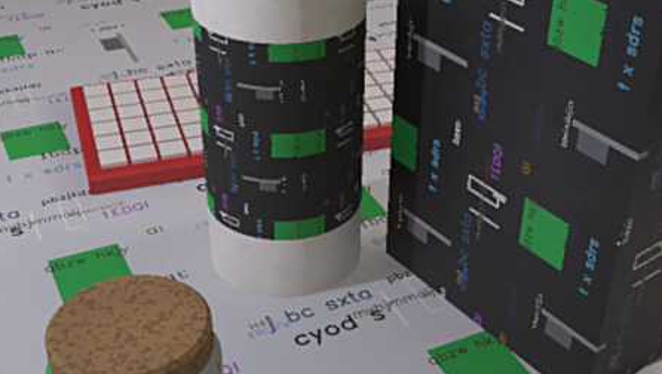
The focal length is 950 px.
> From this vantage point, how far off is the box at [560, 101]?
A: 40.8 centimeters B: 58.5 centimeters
A: 40.8 centimeters
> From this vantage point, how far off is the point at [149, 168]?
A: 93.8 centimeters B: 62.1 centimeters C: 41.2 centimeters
B: 62.1 centimeters
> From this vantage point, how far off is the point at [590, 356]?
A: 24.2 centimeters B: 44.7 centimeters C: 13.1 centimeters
B: 44.7 centimeters
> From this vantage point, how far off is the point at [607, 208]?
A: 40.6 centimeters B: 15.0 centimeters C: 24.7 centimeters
A: 40.6 centimeters
